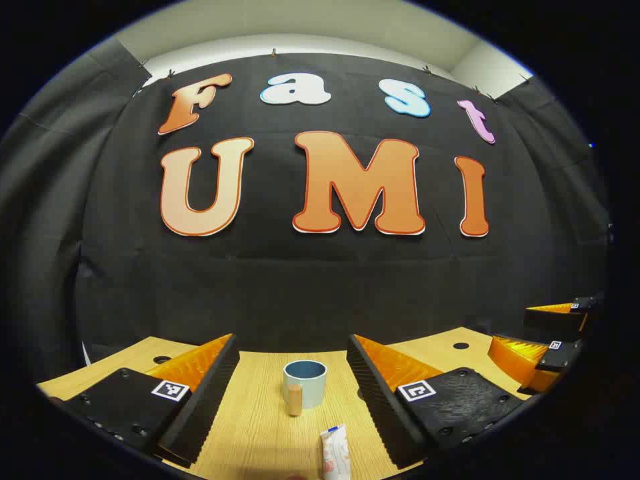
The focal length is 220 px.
(1) Can you see whether the point at (232, 217) or the pale blue cup near (305, 383) is farther from the camera?
Solution: It would be the point at (232, 217).
(2) So how far is the point at (345, 375) from the pale blue cup near (305, 383) in centimetres?
Solution: My estimate is 17.7 centimetres.
(3) Check: the point at (311, 225) nearer than 100 centimetres to camera? (yes/no)
Solution: yes
(4) Camera distance of the point at (189, 187) in centimetres?
Solution: Close to 56.2 centimetres.
(5) How far does the camera sit from the point at (345, 375) in centimetres?
Solution: About 42.9 centimetres.
(6) Distance of the point at (369, 150) from camera < 80 centimetres? (yes/no)
Solution: yes
(7) What's the z-distance of the point at (258, 161) from the camera in centimetres?
Solution: That's 58.3 centimetres.
(8) Can you tell how far the point at (307, 154) is from the camera in centimetres?
Solution: It's about 58.9 centimetres away.
